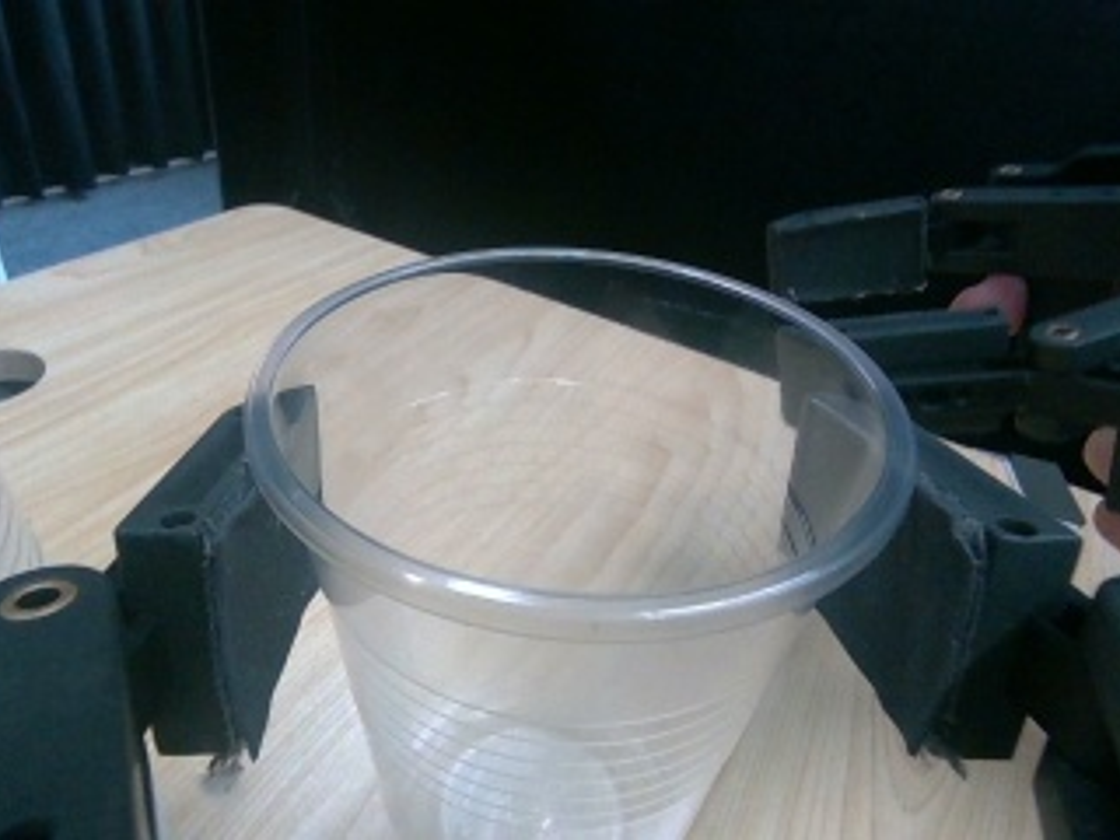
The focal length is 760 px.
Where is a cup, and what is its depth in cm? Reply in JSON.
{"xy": [614, 463], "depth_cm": 14.9}
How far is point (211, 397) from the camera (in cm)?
34.4
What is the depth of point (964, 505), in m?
0.076
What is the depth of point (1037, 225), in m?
0.179
